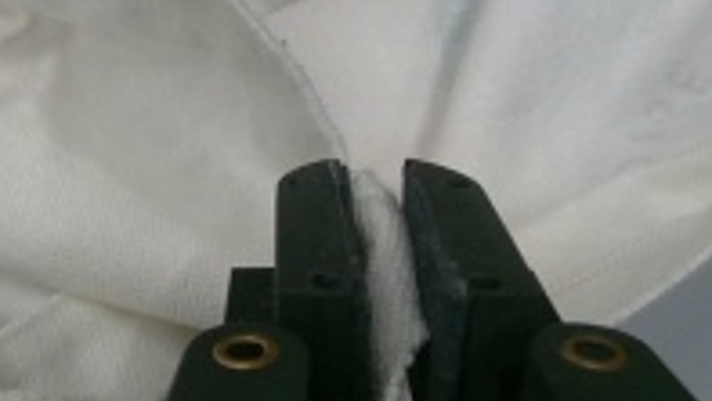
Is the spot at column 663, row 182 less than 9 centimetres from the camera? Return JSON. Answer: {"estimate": false}
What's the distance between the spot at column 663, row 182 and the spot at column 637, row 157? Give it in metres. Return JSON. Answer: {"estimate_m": 0.008}
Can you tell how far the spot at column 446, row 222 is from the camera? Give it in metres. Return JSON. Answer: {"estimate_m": 0.092}
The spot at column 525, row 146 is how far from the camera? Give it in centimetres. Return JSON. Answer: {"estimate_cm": 15.6}
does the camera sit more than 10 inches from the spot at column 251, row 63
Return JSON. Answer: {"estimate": false}
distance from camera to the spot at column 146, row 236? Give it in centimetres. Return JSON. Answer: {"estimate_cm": 10.4}
